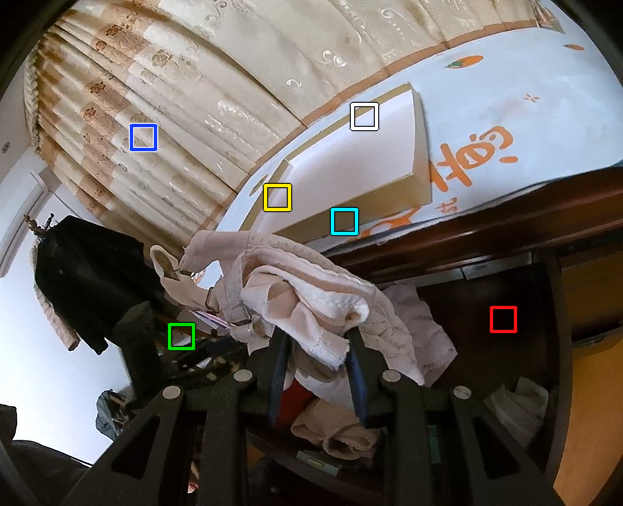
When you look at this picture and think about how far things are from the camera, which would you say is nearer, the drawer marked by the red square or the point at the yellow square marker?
drawer marked by the red square
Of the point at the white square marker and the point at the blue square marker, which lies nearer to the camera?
point at the white square marker
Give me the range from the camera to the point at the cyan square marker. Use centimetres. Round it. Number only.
21
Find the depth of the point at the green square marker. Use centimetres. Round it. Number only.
137
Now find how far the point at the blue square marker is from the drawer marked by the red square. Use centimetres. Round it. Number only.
122
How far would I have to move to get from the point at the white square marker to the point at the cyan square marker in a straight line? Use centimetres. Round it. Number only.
26
